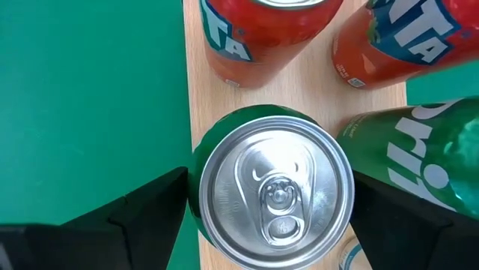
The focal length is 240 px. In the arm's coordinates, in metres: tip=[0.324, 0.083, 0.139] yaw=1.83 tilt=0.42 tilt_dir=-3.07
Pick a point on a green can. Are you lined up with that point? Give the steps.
Green can: at (273, 186)
Where the gripper would land: (266, 177)
Error right in the image ≈ -0.003 m
Error up in the image ≈ 0.001 m
Image right, in the arm's axes = (cos(yaw), sin(yaw)) = (cos(1.83), sin(1.83)) = (-0.256, 0.967)
Image up, in the arm's axes = (-sin(yaw), cos(yaw)) = (-0.967, -0.256)
Move = error right * image right + error up * image up = -0.003 * (-0.256, 0.967) + 0.001 * (-0.967, -0.256) = (0.000, -0.003) m
New position = tip + move = (0.324, 0.083) + (0.000, -0.003) = (0.324, 0.080) m
Distance to move = sqrt(0.000^2 + (-0.003)^2) = 0.003 m
Lined up (within 0.02 m)? 0.003 < 0.02, so yes
